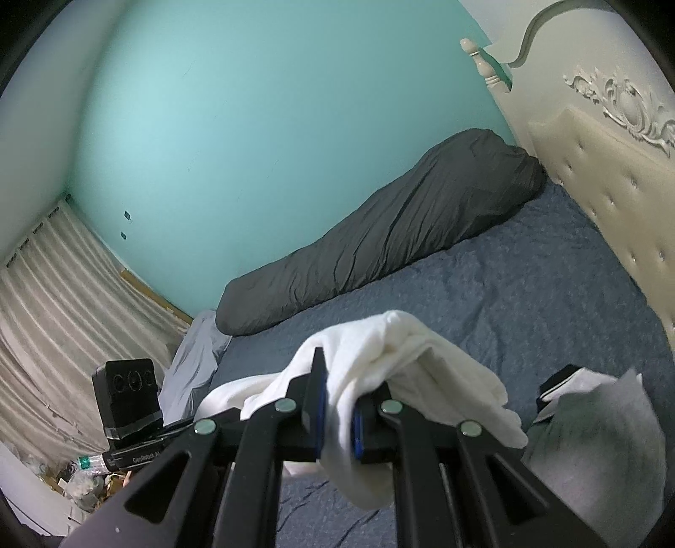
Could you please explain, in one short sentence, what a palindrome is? A palindrome is a word or phrase that reads the same forwards and backwards.
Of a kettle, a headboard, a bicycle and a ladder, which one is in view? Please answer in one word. Headboard
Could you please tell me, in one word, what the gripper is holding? Cloth
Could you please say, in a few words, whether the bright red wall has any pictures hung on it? The wall is teal, not red.
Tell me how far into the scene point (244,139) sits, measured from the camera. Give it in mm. 1057
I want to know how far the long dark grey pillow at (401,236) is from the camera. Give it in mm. 937
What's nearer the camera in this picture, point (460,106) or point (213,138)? point (460,106)
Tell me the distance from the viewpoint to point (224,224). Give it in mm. 1425
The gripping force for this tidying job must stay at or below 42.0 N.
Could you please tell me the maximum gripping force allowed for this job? The maximum gripping force allowed is 42.0 N.
